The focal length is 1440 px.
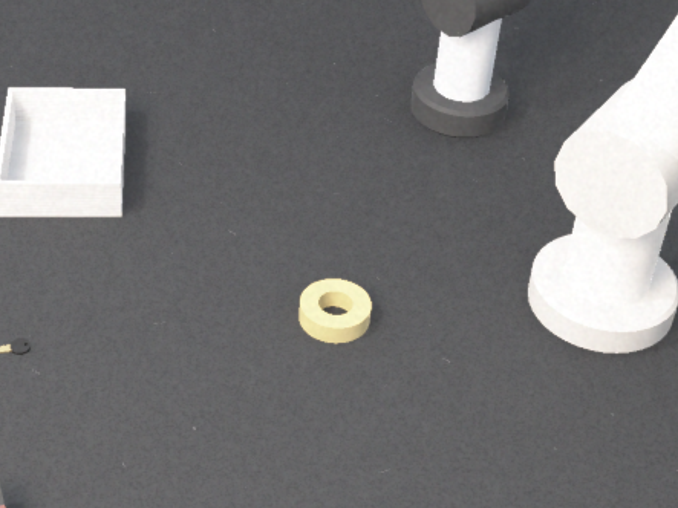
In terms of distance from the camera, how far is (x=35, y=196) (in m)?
1.384

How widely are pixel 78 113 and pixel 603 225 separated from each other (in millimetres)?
585

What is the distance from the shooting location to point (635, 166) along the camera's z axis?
1.186 meters

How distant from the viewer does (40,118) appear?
1511 mm

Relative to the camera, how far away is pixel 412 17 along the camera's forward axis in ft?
5.663

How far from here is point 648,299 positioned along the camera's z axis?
1.324 meters

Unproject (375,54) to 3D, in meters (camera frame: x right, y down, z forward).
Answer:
(0.042, -0.231, 1.660)

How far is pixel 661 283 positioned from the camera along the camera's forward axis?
1342 mm

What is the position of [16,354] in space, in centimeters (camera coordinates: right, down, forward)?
(-28.5, 8.8, 125.9)

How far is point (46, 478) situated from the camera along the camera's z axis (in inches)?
45.63

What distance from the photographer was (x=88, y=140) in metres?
1.494
